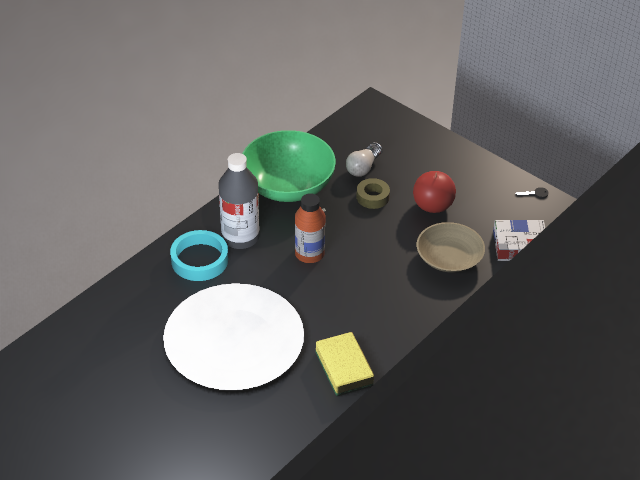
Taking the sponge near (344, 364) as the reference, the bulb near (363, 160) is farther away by 0.3m.
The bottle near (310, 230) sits 2.0m from the camera.
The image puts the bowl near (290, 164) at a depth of 2.2m.
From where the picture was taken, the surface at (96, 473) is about 1.8m away.
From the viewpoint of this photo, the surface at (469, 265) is 2.1m away.
